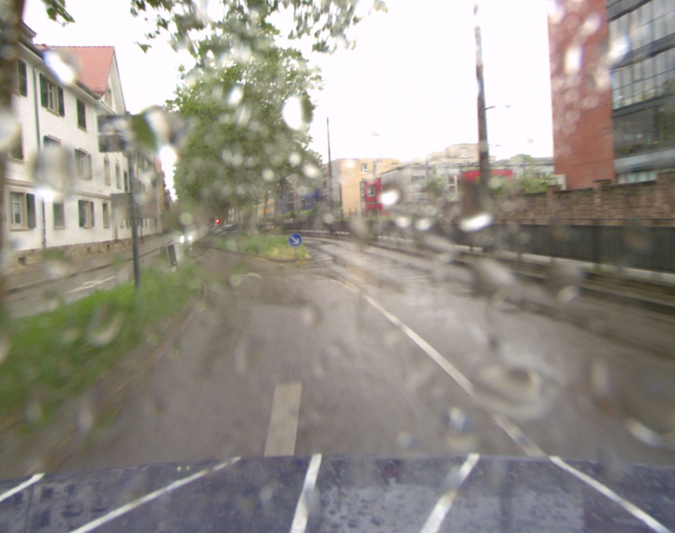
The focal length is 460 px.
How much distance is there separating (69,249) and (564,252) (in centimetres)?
2356

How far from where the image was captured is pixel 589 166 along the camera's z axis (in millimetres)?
32381

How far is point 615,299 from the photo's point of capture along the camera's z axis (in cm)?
824

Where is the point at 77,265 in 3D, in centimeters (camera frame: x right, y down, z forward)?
(-1268, -8, 2216)

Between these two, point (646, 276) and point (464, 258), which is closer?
point (646, 276)

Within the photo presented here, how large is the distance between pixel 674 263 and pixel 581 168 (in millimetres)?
29181

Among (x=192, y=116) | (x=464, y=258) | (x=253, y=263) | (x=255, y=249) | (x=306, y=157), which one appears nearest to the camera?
(x=464, y=258)

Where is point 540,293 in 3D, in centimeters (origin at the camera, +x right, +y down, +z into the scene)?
(411, 50, 975)

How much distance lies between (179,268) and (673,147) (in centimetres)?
2740

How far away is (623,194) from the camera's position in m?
20.9

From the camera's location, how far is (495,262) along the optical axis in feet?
42.2

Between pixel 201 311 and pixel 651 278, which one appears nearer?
pixel 651 278

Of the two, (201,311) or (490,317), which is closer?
(490,317)

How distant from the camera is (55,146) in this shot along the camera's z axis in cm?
2314

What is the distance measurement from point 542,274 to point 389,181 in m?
54.3

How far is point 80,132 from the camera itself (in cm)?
2603

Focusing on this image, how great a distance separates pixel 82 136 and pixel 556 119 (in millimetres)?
32805

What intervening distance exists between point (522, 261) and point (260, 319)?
6.90m

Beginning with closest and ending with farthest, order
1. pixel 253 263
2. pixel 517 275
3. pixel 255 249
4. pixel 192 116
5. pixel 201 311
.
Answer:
pixel 201 311, pixel 517 275, pixel 253 263, pixel 255 249, pixel 192 116

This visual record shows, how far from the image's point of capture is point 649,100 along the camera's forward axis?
27375 mm

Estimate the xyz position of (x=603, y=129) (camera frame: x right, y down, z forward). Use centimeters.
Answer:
(1750, -911, 3072)

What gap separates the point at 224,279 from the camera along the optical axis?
53.1ft

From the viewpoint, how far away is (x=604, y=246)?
8.79 m
